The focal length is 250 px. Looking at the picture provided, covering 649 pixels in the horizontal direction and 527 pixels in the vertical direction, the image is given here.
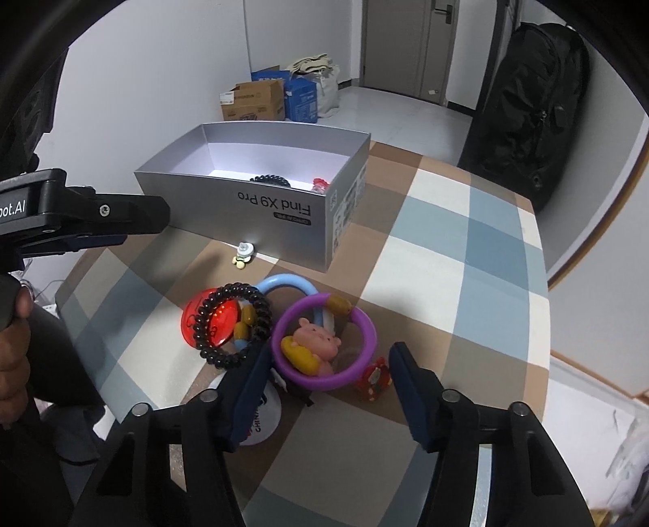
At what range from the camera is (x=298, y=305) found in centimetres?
12.9

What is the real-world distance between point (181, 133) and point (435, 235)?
1141mm

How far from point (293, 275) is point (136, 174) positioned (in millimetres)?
168

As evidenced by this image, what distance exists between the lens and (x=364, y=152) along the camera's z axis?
0.543 ft

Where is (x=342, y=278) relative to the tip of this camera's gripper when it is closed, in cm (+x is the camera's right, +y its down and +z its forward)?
(0.6, -3.8, 3.4)

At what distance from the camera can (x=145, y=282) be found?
160 millimetres

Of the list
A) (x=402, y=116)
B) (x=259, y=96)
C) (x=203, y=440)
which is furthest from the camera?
(x=402, y=116)

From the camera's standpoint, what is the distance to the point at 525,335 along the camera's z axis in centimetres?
13.4

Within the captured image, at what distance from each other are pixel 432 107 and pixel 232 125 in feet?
7.190

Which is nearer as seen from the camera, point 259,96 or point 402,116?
point 259,96

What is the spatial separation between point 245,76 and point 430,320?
1413mm

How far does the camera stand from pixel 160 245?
18.2 centimetres

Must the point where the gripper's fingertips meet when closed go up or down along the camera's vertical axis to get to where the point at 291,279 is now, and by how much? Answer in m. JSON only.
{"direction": "up", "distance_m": 0.038}

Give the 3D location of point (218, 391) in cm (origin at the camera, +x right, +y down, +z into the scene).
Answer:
(-3.7, 3.6, 7.1)

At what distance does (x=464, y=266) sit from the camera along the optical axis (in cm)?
16.9

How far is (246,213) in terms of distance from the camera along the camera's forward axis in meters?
0.148

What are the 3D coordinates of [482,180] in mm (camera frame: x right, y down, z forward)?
(181, -121, 242)

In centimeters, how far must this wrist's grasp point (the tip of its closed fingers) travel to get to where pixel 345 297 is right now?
3.8

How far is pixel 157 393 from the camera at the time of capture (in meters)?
0.113

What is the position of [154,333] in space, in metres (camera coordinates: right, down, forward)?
(-0.120, 0.035, 0.136)

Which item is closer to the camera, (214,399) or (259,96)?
(214,399)

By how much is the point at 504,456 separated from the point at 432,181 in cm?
25.1

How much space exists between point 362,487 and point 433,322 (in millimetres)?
104

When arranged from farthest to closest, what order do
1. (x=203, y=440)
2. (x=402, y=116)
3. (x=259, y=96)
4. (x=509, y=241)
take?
(x=402, y=116), (x=259, y=96), (x=509, y=241), (x=203, y=440)

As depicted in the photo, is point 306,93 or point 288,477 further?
point 306,93

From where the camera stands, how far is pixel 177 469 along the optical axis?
8.8cm

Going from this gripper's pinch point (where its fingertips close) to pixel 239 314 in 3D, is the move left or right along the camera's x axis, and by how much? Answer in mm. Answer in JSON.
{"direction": "left", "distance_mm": 55}
